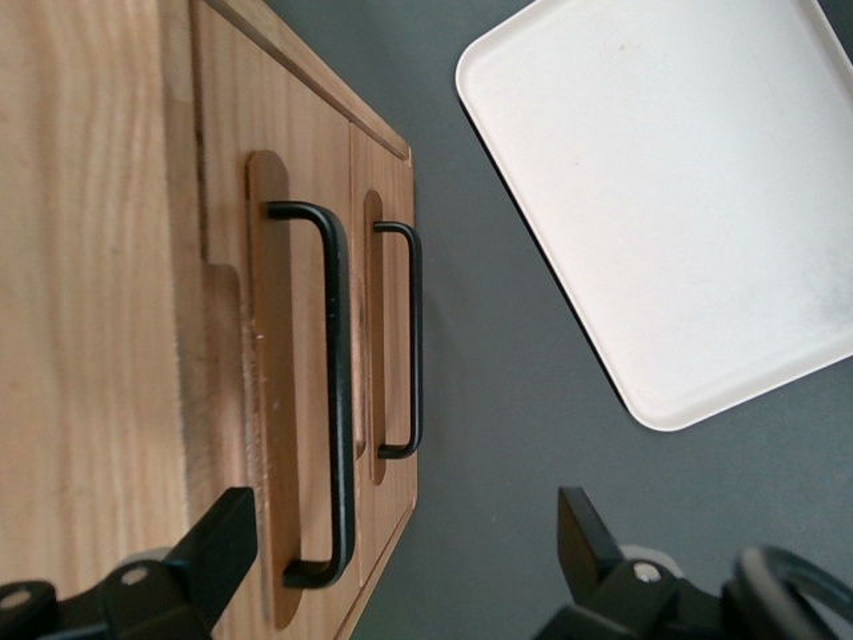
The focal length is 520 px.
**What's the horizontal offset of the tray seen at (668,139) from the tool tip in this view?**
right 20.5 cm

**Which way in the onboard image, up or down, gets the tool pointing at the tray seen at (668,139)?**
up

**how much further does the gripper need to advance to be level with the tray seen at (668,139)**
29.7 cm

